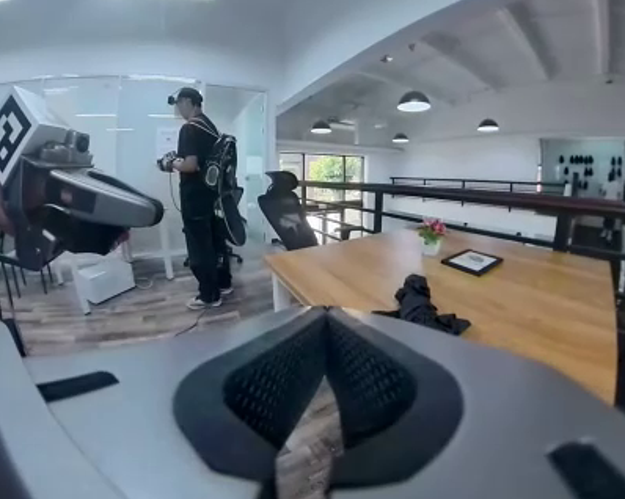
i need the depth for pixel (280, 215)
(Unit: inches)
The camera is 65.2 inches from pixel (280, 215).
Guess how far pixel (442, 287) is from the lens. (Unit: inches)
Close to 25.2 inches.
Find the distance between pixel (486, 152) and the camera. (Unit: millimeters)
It's 4894 millimeters away.
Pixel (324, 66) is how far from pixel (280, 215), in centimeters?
It comes to 174.1 centimeters.
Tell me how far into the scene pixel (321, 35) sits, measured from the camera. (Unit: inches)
Estimated at 77.3 inches.
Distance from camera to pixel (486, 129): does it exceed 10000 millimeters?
no
